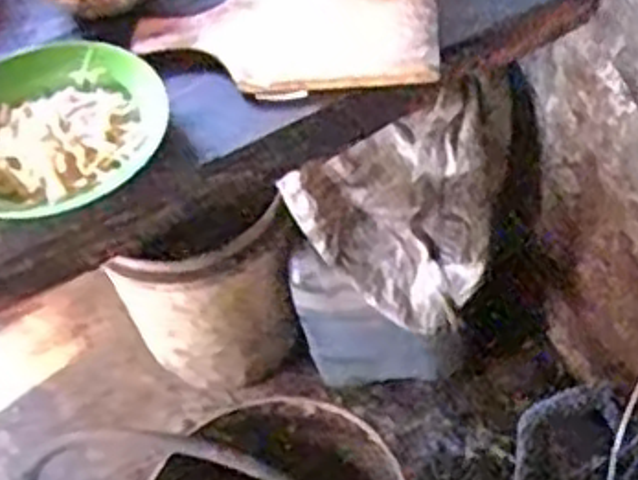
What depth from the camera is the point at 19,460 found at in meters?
1.77

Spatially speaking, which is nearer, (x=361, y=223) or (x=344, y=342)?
(x=361, y=223)

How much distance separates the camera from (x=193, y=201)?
102.1cm

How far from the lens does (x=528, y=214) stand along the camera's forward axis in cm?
153.8

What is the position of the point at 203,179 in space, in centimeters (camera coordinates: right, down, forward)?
(-11.1, -5.8, 100.6)

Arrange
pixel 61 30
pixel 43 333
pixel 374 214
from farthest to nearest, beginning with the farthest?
1. pixel 43 333
2. pixel 374 214
3. pixel 61 30

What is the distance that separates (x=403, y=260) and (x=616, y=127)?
34.5cm

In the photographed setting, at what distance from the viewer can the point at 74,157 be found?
3.202 ft

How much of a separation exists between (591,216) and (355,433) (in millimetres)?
445

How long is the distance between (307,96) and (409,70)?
103mm

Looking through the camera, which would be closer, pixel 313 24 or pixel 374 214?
pixel 313 24

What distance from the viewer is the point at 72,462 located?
172.9 centimetres

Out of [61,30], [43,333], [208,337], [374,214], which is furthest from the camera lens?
[43,333]

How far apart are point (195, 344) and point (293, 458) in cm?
42.8

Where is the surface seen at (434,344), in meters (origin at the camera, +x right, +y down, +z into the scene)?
(0.186, 0.169, 1.664)

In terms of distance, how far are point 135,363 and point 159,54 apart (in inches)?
33.25

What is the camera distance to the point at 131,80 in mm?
1043

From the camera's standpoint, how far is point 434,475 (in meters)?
1.68

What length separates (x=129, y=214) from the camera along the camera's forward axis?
976mm

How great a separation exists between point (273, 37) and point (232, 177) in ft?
0.51

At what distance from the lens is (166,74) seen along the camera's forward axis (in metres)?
1.06

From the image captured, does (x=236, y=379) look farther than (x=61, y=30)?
Yes

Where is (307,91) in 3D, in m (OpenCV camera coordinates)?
(-0.011, -0.147, 1.038)
